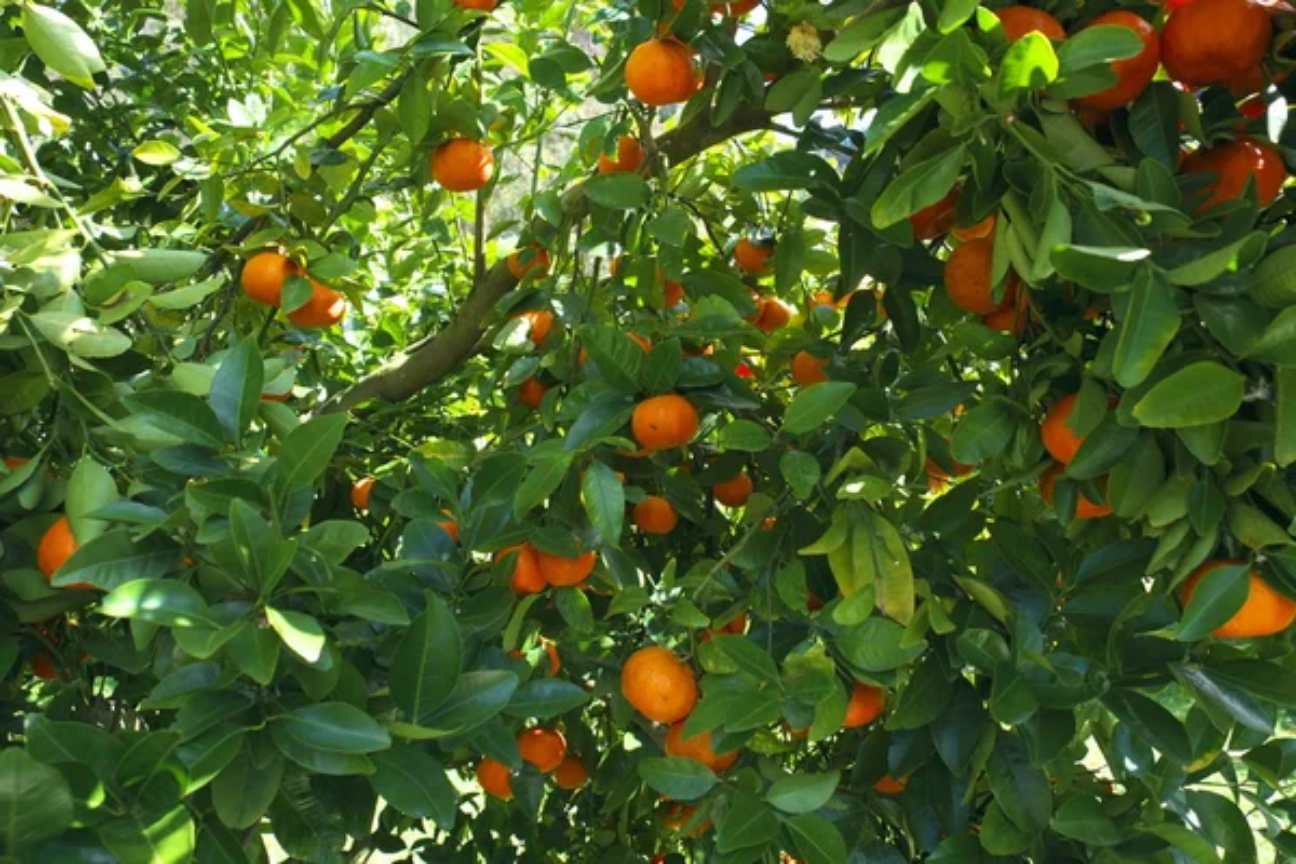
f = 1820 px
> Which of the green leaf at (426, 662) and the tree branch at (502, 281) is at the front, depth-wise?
the green leaf
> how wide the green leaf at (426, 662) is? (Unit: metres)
0.040 m
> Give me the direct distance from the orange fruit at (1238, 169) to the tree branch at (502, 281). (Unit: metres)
0.824 m
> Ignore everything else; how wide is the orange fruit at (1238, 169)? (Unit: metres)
0.067 m
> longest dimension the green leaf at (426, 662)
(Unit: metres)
0.075 m
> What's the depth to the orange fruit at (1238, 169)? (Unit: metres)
1.194 m
